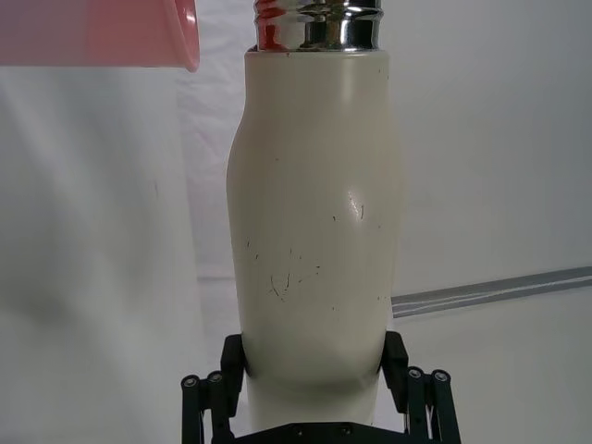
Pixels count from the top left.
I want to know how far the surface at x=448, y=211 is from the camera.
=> 31.0 inches.
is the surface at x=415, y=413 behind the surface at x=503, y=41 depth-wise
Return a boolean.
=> False
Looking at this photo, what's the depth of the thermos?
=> 4.5 inches.
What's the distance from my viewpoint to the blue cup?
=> I can't tell, because I don't see any blue cup.
